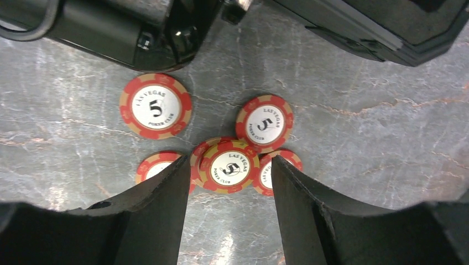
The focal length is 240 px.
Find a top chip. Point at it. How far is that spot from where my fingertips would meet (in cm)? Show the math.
Where the fingertips would meet: at (230, 160), depth: about 15.0 cm
Top chip: at (155, 103), depth: about 13.6 cm
Forward = object depth - fingertip depth = 13.6 - 15.0 = -1.4 cm
Right of the fingertips: about -4.3 cm
Down from the fingertips: about -3.4 cm
Distance = sqrt(forward^2 + right^2 + down^2) = sqrt((-1.4)^2 + (-4.3)^2 + (-3.4)^2) = 5.7 cm
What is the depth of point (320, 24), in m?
0.113
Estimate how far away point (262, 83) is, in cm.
14.8
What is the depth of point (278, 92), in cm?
15.3
